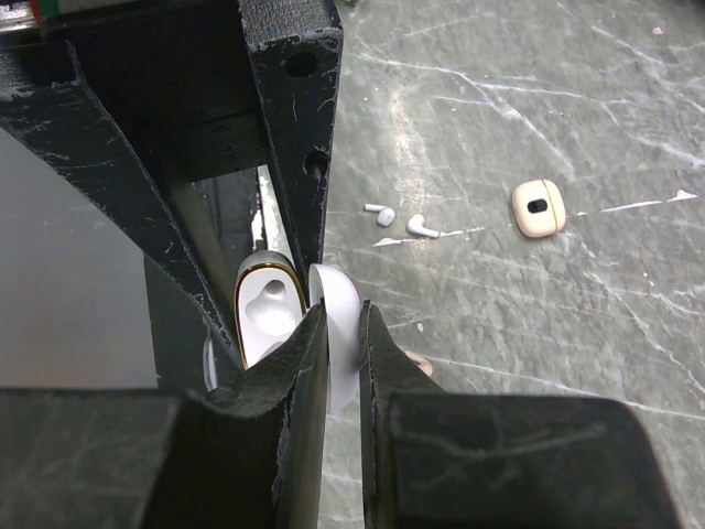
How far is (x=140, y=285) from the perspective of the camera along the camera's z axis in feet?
1.359

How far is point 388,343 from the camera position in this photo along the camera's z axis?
107 millimetres

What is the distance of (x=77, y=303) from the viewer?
412mm

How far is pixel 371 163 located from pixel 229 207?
0.147 metres

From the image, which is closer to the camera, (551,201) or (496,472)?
(496,472)

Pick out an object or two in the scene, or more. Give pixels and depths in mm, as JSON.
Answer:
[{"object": "case", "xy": [267, 313], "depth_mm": 150}, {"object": "flipped-open lid", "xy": [344, 342], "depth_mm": 140}]

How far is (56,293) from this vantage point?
413mm

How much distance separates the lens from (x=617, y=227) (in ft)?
1.398

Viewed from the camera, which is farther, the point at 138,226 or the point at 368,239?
the point at 368,239

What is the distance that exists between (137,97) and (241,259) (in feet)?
1.029

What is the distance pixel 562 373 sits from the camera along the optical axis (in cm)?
41.0

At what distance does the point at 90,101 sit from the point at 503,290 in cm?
38.6

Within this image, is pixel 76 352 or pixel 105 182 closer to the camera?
pixel 105 182

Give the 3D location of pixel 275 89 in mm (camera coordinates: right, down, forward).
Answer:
(-20, -41, 103)

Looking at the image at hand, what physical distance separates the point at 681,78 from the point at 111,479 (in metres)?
0.579

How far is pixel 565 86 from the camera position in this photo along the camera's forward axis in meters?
0.442

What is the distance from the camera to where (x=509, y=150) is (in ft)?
1.424

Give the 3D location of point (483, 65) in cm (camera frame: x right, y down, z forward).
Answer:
(12.6, -20.3, 44.4)
